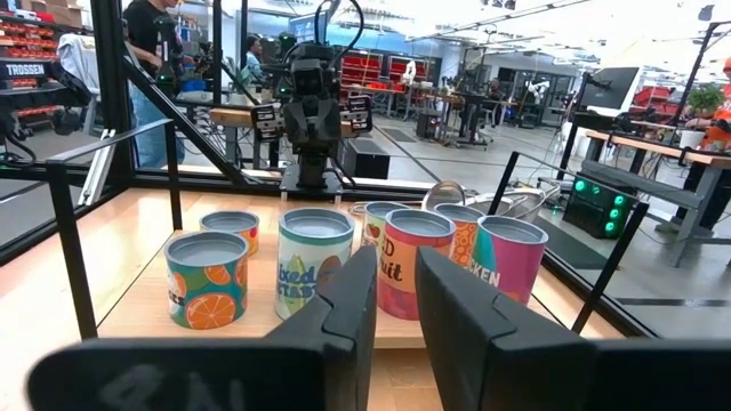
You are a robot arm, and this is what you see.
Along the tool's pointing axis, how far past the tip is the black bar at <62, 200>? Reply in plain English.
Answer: Something like 12 cm.
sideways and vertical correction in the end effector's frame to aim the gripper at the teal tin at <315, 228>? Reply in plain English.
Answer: It's 5 cm left and 7 cm down.
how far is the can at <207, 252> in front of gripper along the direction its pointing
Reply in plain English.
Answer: About 18 cm.
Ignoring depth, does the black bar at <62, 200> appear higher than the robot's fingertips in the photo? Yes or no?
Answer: Yes.
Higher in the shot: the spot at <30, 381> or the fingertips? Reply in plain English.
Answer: The fingertips are higher in the shot.
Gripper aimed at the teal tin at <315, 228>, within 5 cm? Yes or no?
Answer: no
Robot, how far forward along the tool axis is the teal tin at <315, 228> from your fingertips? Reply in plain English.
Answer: Approx. 19 cm.
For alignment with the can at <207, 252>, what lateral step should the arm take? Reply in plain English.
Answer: Just about 14 cm left.
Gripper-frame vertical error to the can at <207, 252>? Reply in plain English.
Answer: Move 9 cm down.
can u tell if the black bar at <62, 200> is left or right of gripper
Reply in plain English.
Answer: That's left.
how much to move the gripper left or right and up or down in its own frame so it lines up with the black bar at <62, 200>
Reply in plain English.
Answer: You'd move 20 cm left and 2 cm down.
